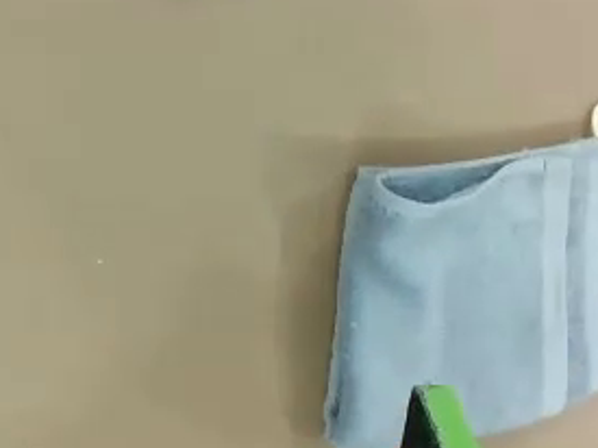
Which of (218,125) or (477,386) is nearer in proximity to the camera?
(218,125)

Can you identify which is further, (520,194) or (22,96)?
(520,194)

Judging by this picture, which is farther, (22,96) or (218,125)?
(218,125)

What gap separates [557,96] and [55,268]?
1.013ft

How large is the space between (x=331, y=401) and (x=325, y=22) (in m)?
0.209

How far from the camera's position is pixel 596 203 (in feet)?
1.557

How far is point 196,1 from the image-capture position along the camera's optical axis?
1.245 feet

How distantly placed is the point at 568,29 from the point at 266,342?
260 millimetres

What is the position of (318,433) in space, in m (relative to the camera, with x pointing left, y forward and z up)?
(-0.014, 0.460, -0.125)

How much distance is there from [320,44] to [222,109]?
6.2cm

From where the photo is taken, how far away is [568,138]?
0.473 meters

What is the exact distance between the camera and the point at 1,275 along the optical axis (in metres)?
0.377

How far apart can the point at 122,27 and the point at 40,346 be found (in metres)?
0.170

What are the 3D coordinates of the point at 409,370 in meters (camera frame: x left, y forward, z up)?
(-0.063, 0.436, -0.082)

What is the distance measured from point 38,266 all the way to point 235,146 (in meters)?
0.118

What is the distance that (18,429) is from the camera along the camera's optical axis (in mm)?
399

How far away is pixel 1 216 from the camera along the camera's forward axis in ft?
1.215

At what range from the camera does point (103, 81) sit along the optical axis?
0.373 meters

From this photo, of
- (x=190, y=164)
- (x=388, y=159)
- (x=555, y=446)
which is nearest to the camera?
(x=190, y=164)

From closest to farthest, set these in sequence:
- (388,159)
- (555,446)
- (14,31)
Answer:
(14,31)
(388,159)
(555,446)

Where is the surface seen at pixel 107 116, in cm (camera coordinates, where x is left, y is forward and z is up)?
(9.4, 37.7, 5.3)

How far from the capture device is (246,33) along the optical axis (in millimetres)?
391

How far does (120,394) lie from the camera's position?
413 millimetres
